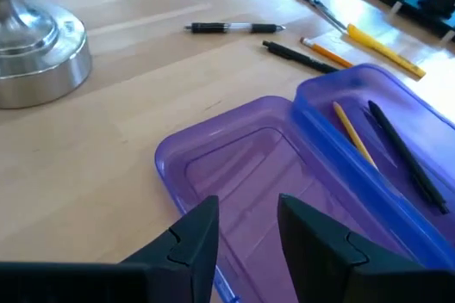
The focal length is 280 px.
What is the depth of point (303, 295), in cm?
8.0
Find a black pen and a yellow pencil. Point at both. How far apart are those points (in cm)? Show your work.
Black pen: at (422, 182), depth ≈ 27.0 cm
Yellow pencil: at (353, 134), depth ≈ 29.3 cm
Difference in the image plane ≈ 7.4 cm
Depth difference = 29.3 - 27.0 = 2.3 cm
Distance = sqrt(difference in the image plane^2 + depth difference^2) = sqrt(7.4^2 + 2.3^2) = 7.7 cm
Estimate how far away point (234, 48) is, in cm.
35.5
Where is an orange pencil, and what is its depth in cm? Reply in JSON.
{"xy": [306, 41], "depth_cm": 39.5}
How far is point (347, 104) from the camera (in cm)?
33.3
